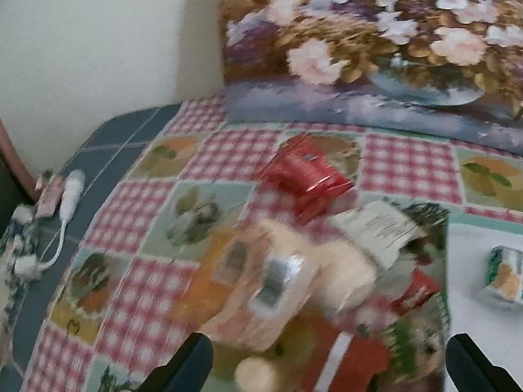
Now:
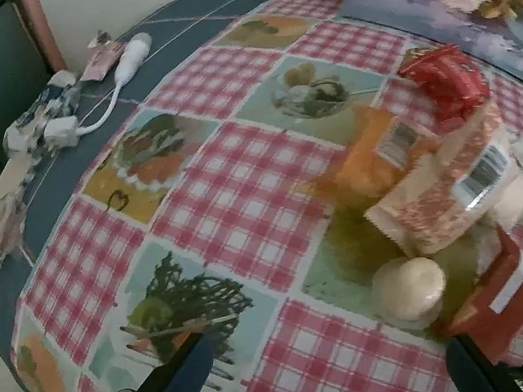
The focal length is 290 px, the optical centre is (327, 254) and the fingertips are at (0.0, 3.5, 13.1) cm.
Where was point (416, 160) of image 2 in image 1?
[239, 278]
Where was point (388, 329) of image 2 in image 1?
out of view
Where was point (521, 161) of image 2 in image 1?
[356, 238]
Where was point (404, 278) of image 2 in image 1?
[235, 377]
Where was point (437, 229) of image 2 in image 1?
[247, 336]
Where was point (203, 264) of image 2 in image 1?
[128, 373]
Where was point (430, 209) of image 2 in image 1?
[239, 322]
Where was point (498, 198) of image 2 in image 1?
[306, 294]
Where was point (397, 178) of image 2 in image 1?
[228, 296]
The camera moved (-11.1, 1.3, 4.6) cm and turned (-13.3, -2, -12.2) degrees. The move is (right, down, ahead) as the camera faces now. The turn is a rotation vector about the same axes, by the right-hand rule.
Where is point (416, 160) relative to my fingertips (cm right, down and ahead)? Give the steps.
In image 1: (239, 278)
Lens distortion: small
With the camera's turn undone = (239, 278) rotated by (13.3, 2, 12.2) degrees = (253, 193)
Parallax in x = 253 - 416 = -163 px
Pixels from centre = 253 - 327 = -74 px
Depth = (focal length * move right - pixels from centre * move ahead) / parallax = (290 * (-11.1) - (-74) * 4.6) / (-163) = (-3219 - (-340.4)) / (-163) = -2878.6 / (-163) = 17.7 cm
Right of the camera ≈ 5.9 cm
Down from the camera ≈ -6.2 cm
From the fingertips = (right, down, depth) - fingertips = (5.9, -6.2, 17.7) - (0.0, 3.5, 13.1) = (5.9, -9.7, 4.6) cm
Between the fingers? no
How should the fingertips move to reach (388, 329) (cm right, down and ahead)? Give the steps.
In image 1: out of view, so can't triangulate
Depth ≈ 17.6 cm
Right of the camera ≈ 3.8 cm
Down from the camera ≈ 4.8 cm
From the fingertips = (right, down, depth) - fingertips = (3.8, 4.8, 17.6) - (0.0, 3.5, 13.1) = (3.8, 1.3, 4.5) cm
Between the fingers? no
